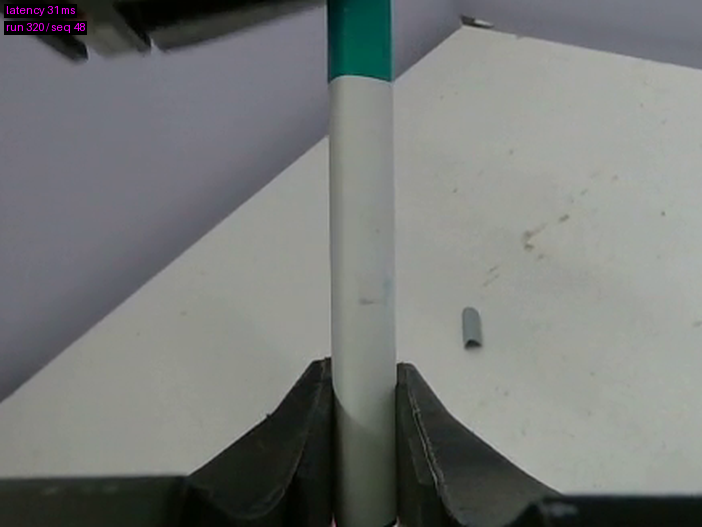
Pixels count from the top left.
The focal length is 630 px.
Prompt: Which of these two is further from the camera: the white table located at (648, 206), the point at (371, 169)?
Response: the white table located at (648, 206)

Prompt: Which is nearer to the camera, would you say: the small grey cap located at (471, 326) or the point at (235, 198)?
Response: the small grey cap located at (471, 326)

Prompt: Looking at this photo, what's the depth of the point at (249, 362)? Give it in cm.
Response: 50.8 cm

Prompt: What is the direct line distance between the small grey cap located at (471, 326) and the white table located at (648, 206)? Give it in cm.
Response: 16.3 cm

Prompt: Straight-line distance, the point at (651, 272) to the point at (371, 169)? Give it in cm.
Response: 36.8 cm

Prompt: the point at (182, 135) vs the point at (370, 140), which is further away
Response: the point at (182, 135)

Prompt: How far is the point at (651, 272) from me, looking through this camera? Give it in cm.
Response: 42.4 cm

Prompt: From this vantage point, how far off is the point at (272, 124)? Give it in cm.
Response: 69.8 cm

